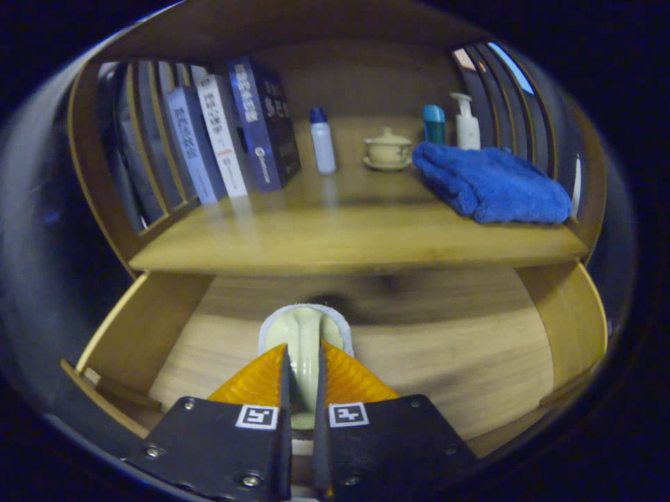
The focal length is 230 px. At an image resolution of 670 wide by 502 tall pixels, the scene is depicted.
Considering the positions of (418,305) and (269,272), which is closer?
(269,272)

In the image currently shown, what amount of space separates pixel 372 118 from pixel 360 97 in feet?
0.187

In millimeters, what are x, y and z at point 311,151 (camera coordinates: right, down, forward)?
(-42, -237, 432)

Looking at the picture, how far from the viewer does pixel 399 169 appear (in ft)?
1.174

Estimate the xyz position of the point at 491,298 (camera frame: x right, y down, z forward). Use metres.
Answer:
(0.211, 0.068, 0.245)

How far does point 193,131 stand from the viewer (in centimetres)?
24.6

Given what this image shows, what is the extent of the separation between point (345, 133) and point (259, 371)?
467 millimetres

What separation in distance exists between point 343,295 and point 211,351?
7.10 inches

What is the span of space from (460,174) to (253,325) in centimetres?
29.8

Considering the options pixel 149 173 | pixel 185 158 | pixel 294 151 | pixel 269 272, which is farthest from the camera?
pixel 294 151

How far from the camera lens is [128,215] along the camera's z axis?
0.182 meters

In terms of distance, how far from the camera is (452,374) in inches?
6.74

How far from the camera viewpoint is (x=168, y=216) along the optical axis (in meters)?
0.254

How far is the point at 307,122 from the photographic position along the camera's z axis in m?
0.391

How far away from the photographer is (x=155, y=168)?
0.726ft

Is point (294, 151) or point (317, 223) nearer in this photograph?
point (317, 223)

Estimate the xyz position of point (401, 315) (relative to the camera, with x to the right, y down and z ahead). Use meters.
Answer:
(0.078, 0.083, 0.246)

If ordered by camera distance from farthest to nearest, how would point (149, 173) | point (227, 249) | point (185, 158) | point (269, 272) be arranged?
1. point (185, 158)
2. point (149, 173)
3. point (227, 249)
4. point (269, 272)

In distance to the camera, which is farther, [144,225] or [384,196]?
[144,225]

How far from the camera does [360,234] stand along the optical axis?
0.632 feet

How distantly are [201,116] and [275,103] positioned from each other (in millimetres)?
122

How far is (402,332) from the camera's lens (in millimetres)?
226

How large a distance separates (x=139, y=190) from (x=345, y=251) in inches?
24.51
